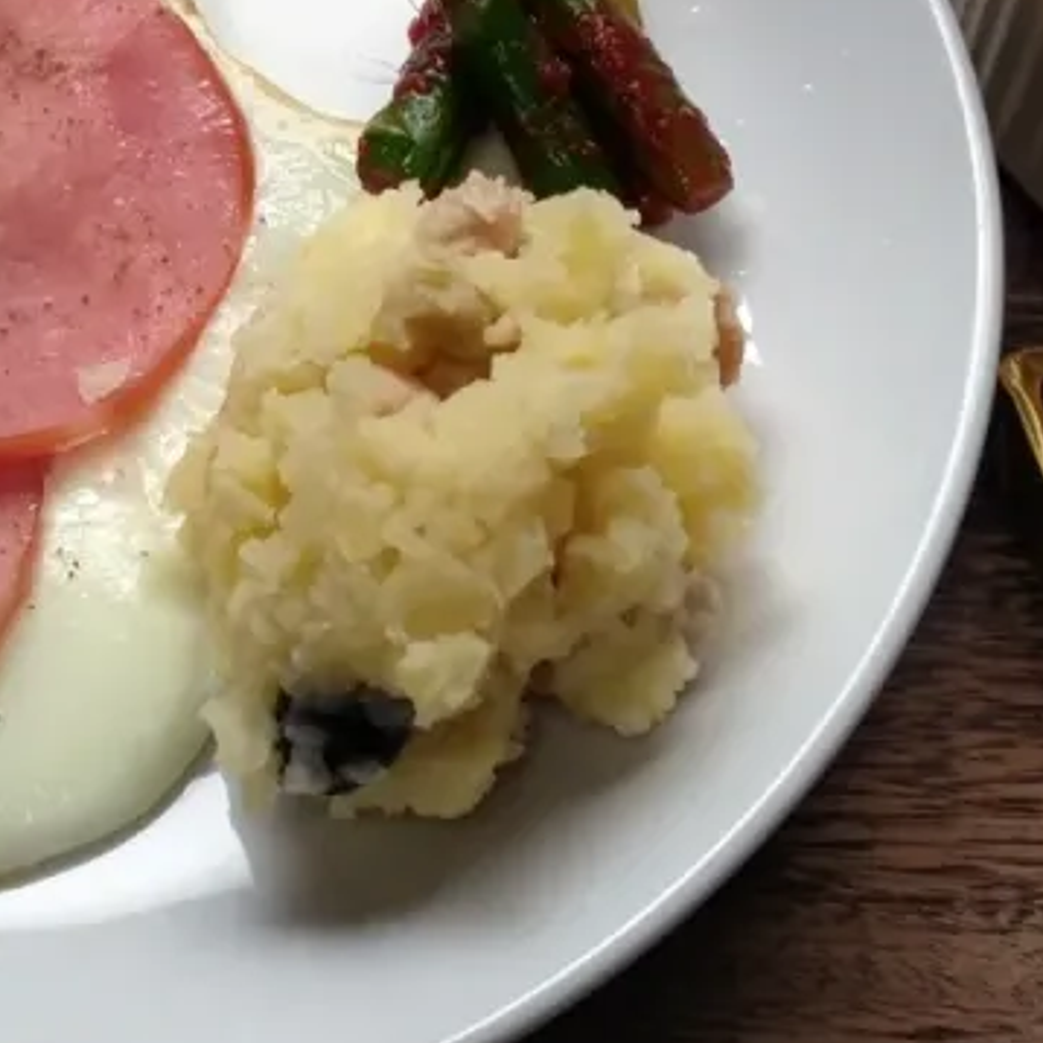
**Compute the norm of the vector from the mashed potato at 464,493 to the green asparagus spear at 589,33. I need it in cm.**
8.2 cm

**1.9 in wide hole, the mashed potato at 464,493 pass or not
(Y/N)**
N

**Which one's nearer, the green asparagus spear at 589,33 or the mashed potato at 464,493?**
the mashed potato

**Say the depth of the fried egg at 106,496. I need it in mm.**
325 mm

